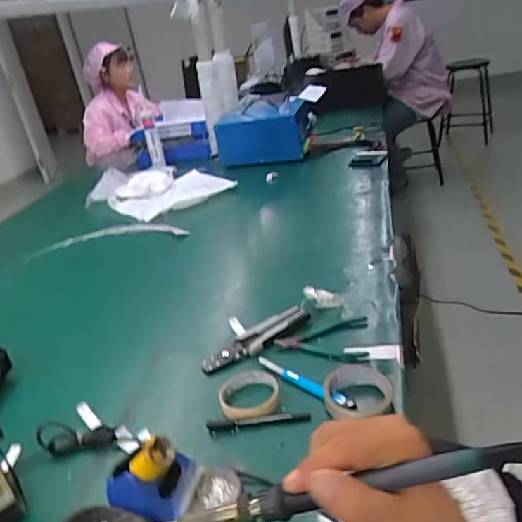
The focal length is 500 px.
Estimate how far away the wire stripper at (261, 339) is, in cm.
83.0
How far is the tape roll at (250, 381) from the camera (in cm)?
71.3
